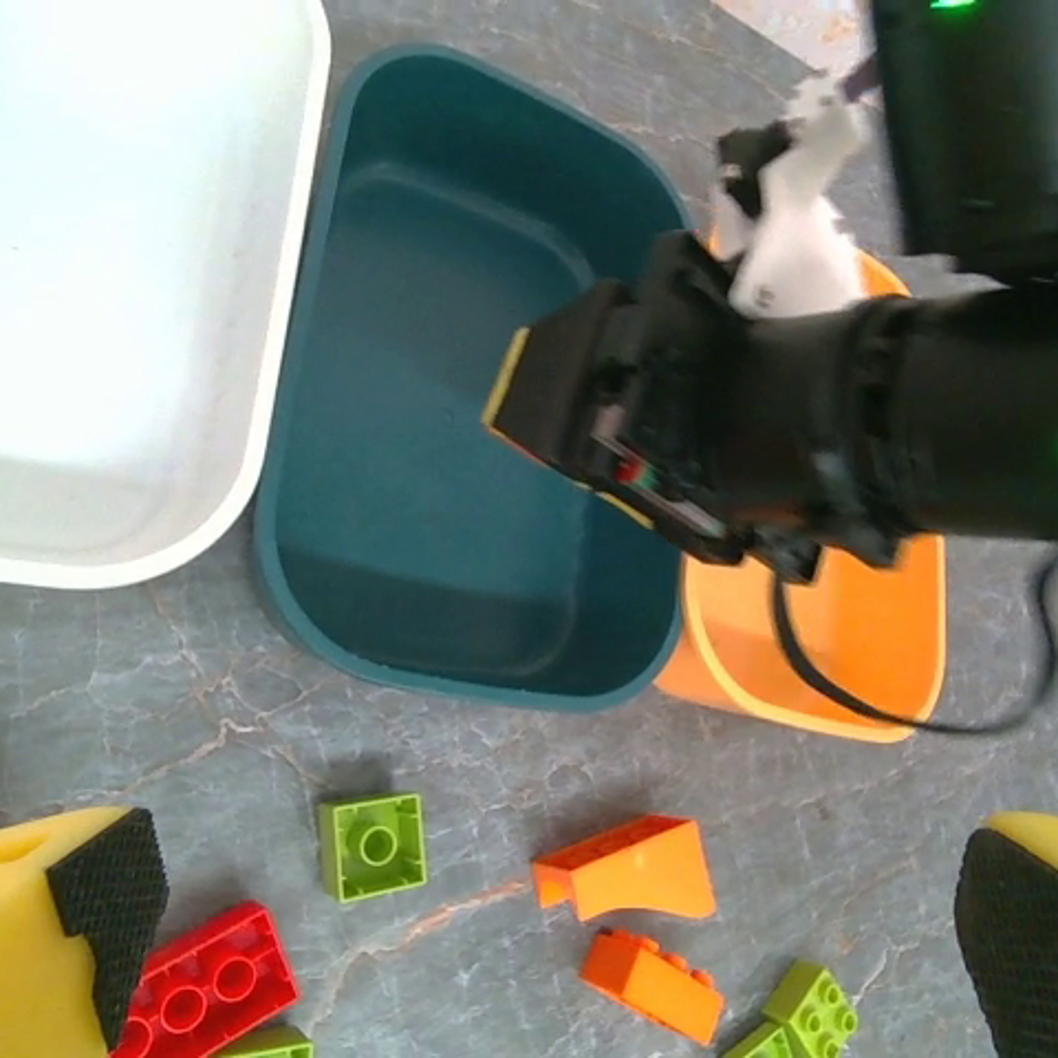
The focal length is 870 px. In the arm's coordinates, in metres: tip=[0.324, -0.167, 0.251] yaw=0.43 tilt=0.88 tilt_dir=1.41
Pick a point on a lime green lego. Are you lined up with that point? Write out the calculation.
Lime green lego: pixel (371, 838)
Spot straight below the gripper: (169, 786)
Error right in the picture: about 0.066 m
Error up in the picture: about -0.018 m
Picture right, in the arm's axes = (cos(yaw), sin(yaw)) = (cos(0.43), sin(0.43)) = (0.909, 0.417)
Picture up, in the arm's axes = (-sin(yaw), cos(yaw)) = (-0.417, 0.909)
Move = error right * picture right + error up * picture up = 0.066 * (0.909, 0.417) + (-0.018) * (-0.417, 0.909) = (0.068, 0.011) m
Goal = tip + move = (0.324, -0.167) + (0.068, 0.011) = (0.392, -0.156) m
Length of the move = sqrt(0.068^2 + 0.011^2) = 0.069 m
Lined up (within 0.02 m)? 0.069 >= 0.02, so no
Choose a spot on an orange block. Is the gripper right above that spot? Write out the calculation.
Orange block: pixel (644, 865)
Spot straight below the gripper: (169, 786)
Error right in the picture: about 0.174 m
Error up in the picture: about -0.034 m
Picture right, in the arm's axes = (cos(yaw), sin(yaw)) = (cos(0.43), sin(0.43)) = (0.909, 0.417)
Picture up, in the arm's axes = (-sin(yaw), cos(yaw)) = (-0.417, 0.909)
Move = error right * picture right + error up * picture up = 0.174 * (0.909, 0.417) + (-0.034) * (-0.417, 0.909) = (0.172, 0.042) m
Goal = tip + move = (0.324, -0.167) + (0.172, 0.042) = (0.496, -0.125) m
Length of the move = sqrt(0.172^2 + 0.042^2) = 0.177 m
Lined up (within 0.02 m)? 0.177 >= 0.02, so no
